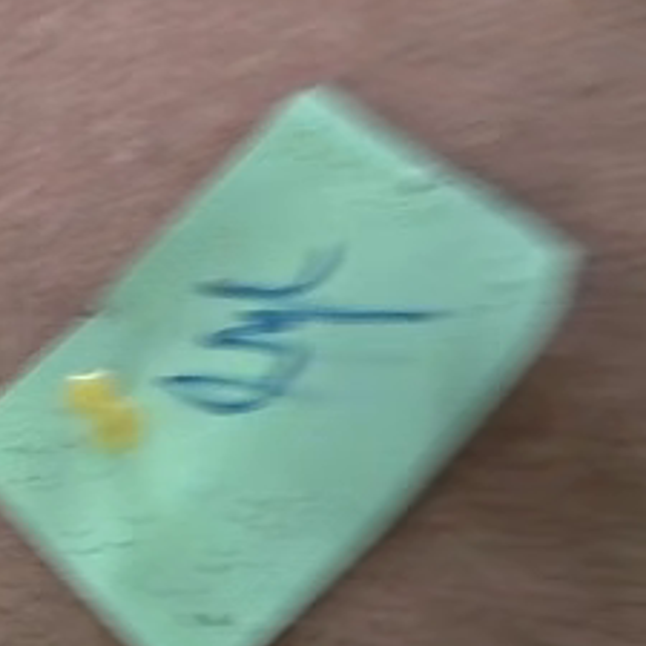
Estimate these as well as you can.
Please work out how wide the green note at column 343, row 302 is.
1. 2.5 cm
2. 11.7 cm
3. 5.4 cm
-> 3.
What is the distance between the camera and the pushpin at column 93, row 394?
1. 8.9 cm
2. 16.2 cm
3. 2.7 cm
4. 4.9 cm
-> 2.
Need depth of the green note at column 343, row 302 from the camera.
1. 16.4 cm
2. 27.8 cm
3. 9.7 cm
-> 1.
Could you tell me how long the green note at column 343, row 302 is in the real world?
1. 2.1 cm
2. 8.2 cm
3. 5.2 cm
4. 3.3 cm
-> 2.
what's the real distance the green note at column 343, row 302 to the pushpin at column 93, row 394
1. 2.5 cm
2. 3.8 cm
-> 2.
